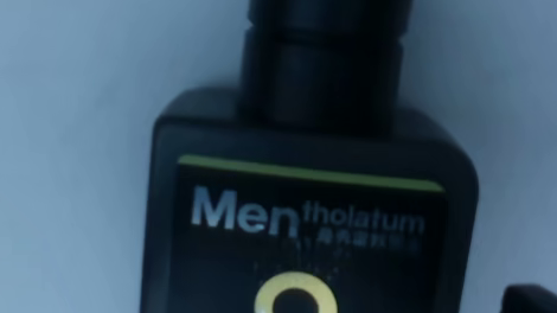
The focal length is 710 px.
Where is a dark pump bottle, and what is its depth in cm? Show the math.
Pixel: (311, 214)
Edges: (151, 179), (474, 209)
Size in the image = sqrt((474 - 151)^2 + (209 - 179)^2) = 324 px
Physical size ≈ 6.5 cm
Depth = focal length * physical size / size in the image = 710 * 6.5 / 324 = 14.2 cm
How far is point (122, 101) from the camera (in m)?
0.19
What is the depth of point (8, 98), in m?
0.19
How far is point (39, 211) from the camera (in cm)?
19.5
